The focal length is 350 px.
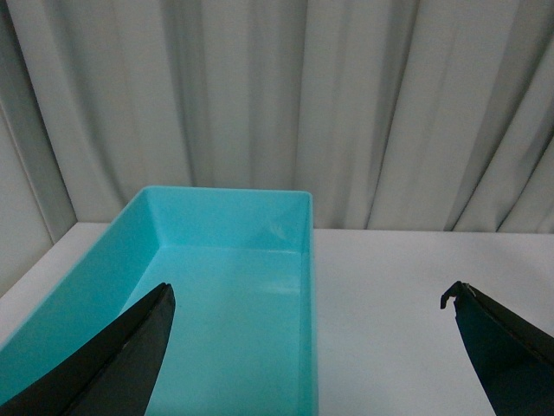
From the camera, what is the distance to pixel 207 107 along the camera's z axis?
0.471 metres

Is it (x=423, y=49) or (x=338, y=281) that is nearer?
(x=423, y=49)

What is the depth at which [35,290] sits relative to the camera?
461 millimetres

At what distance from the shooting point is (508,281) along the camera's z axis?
0.487 meters

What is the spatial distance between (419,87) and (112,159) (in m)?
0.453

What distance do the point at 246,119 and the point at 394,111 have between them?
0.678ft

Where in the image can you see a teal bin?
[305,217]

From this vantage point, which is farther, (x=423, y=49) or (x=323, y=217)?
(x=323, y=217)

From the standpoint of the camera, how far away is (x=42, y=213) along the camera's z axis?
51.3 centimetres

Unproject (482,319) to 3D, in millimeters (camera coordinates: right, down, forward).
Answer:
(52, 27, 87)

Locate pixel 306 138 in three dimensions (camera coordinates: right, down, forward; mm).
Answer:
(43, -106, 492)

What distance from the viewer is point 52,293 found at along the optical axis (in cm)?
30.0

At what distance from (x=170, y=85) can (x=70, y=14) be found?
0.468 ft

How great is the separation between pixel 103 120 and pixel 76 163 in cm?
8.6

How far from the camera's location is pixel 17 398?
0.060 metres

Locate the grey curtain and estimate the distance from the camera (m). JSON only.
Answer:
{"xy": [347, 104], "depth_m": 0.466}

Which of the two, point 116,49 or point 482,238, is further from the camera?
point 482,238

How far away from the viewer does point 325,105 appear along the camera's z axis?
464 mm

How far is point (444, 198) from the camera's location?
1.783ft
